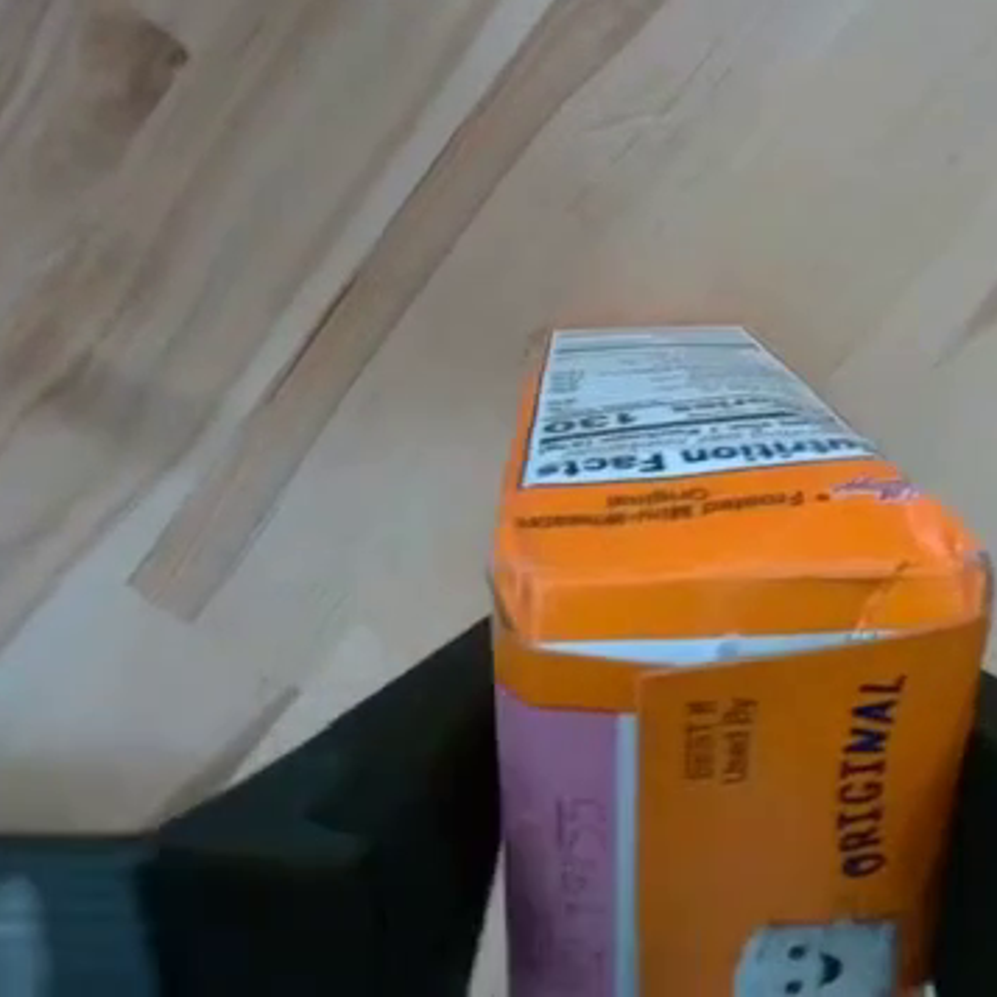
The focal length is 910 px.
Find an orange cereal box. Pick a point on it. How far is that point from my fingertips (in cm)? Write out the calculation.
Where the fingertips would meet: at (695, 660), depth ≈ 11.0 cm
Orange cereal box: at (727, 688), depth ≈ 7.2 cm
Ahead = object depth - fingertip depth = 7.2 - 11.0 = -3.8 cm
Right of the fingertips ≈ -0.1 cm
Down from the fingertips ≈ -0.4 cm
Straight-line distance = √(ahead² + right² + down²) = √((-3.8)² + (-0.1)² + (-0.4)²) = 3.8 cm
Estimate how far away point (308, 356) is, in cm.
18.4
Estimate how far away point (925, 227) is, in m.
0.19
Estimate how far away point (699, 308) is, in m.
0.19
